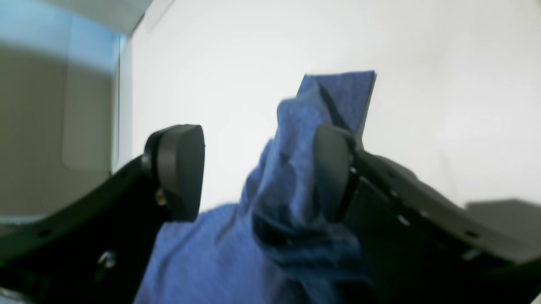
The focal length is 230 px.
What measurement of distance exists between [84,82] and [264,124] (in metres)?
0.540

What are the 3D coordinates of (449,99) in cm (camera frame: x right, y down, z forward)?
(11.1, -3.3, 14.4)

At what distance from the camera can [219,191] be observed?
0.280m

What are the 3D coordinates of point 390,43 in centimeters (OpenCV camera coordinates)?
(8.8, -8.0, 17.0)

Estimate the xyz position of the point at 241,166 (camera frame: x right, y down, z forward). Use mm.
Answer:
(-33, 16, 260)

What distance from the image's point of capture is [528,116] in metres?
0.119

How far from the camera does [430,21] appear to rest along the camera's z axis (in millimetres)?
155

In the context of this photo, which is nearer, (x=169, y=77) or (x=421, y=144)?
(x=421, y=144)

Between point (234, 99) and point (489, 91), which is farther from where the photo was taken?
point (234, 99)

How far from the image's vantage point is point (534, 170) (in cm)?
11.6

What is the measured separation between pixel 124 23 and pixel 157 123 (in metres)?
0.309

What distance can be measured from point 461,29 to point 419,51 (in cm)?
2.4

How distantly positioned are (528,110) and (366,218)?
0.122 meters

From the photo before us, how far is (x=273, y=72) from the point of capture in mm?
244

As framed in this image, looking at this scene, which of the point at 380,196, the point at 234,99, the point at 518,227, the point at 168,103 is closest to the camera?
the point at 380,196

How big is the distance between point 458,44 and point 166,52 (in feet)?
1.402

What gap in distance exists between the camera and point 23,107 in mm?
458

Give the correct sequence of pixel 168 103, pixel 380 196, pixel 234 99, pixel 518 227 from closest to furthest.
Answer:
pixel 380 196
pixel 518 227
pixel 234 99
pixel 168 103

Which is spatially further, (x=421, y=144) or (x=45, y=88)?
(x=45, y=88)

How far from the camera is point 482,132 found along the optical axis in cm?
13.1

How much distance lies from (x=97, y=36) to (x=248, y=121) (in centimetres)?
57.7

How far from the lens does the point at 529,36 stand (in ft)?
0.402

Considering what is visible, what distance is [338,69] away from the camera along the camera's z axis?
0.641 ft
